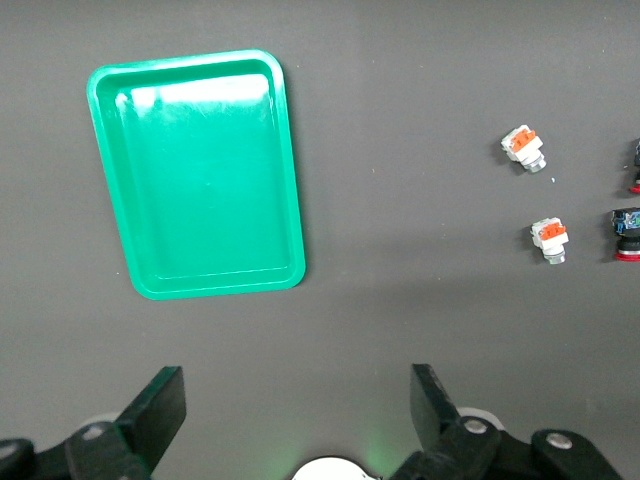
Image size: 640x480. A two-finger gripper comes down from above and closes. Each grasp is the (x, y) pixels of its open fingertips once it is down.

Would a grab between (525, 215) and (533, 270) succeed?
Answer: No

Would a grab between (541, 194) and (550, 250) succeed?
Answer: No

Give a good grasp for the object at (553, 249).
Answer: [[544, 211], [549, 267]]

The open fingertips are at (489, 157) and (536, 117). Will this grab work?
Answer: Yes

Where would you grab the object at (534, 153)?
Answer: [[504, 126], [536, 175]]

